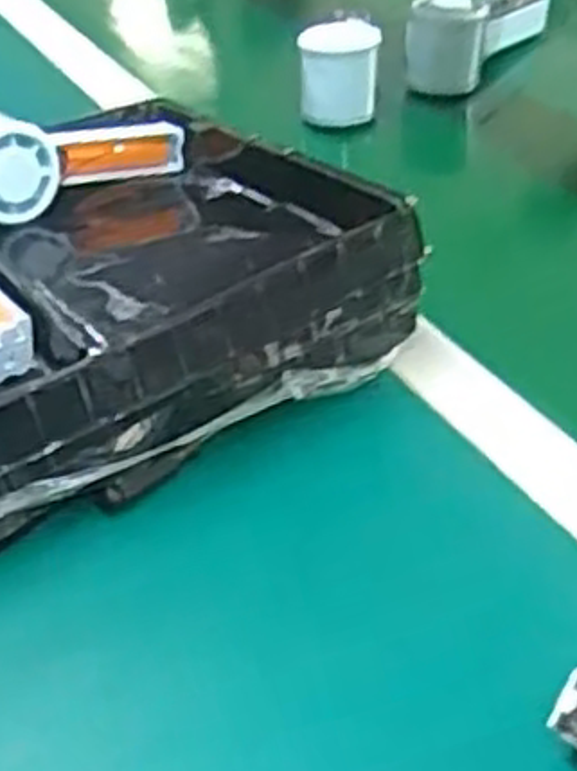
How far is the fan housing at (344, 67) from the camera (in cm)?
83.1
